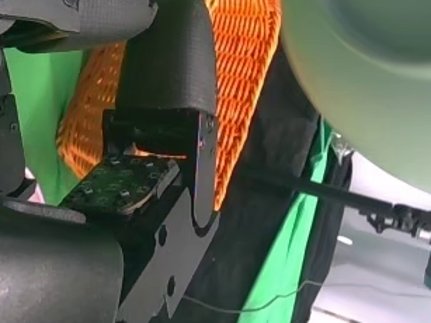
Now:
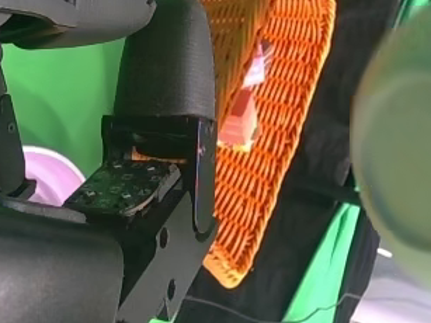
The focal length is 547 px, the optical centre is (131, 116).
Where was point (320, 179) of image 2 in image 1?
[278, 170]
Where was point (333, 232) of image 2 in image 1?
[290, 222]
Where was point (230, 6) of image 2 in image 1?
hidden
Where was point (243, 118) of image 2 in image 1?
hidden
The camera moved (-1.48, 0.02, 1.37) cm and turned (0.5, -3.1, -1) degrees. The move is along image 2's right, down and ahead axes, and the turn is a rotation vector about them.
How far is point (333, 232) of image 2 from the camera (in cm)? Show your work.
Match in image 1: (290, 222)
Lens distortion: small
Without the rotation = (290, 222) rotated by (-0.5, 3.1, 1) degrees = (321, 232)
Parallax in x = 321 - 333 = -12 px
Pixels from centre = 321 - 131 = 190 px
Depth = (focal length * move right - pixels from centre * move ahead) / parallax = (547 * (-1.48) - 190 * 1.37) / (-12) = (-809.56 - 260.3) / (-12) = -1069.86 / (-12) = 89.2 cm
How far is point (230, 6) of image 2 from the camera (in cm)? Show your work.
Match in image 1: hidden, so can't triangulate
Depth by eye ≈ 36.7 cm
